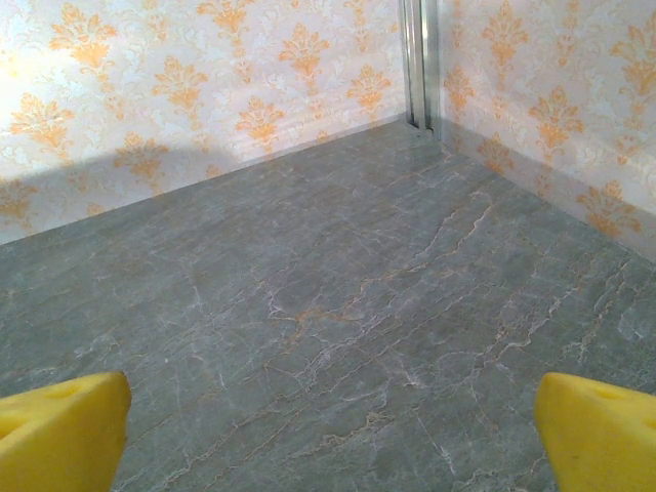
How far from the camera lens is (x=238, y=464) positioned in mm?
185

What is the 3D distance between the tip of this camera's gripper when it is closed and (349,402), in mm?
118

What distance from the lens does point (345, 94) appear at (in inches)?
19.61

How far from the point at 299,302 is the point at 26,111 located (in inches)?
14.02

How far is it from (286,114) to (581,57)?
1.004ft

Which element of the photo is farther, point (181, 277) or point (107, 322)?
point (181, 277)

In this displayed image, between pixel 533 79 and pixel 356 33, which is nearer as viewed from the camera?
pixel 533 79

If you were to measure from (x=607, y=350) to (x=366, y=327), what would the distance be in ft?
0.409

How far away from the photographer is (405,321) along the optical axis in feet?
0.781

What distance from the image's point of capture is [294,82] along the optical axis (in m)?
0.470

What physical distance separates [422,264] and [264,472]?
6.29 inches

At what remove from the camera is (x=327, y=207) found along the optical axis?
1.179 ft

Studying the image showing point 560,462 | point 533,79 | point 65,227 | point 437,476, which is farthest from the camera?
point 65,227

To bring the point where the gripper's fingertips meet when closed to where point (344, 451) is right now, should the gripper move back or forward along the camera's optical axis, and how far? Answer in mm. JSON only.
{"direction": "forward", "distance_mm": 89}

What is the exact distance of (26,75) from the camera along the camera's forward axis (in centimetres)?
38.2

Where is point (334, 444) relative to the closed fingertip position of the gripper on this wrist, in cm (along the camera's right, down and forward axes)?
(0.1, 5.9, 9.2)

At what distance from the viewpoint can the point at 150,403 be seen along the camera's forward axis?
8.73 inches

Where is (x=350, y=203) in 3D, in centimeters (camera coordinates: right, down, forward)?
(1.6, -3.5, 35.8)

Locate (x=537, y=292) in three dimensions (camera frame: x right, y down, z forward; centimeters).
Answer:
(12.2, 3.0, 23.7)

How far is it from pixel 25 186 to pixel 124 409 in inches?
17.69

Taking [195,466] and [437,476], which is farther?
[195,466]

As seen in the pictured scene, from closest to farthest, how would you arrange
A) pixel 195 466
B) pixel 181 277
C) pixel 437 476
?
pixel 437 476
pixel 195 466
pixel 181 277

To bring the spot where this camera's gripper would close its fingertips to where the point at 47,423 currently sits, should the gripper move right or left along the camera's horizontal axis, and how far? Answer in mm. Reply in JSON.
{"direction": "left", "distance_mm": 49}

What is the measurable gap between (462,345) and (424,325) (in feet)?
0.081

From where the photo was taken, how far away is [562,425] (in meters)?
0.084

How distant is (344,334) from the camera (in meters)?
0.238

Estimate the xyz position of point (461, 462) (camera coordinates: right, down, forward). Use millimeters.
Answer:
(55, 94, 170)
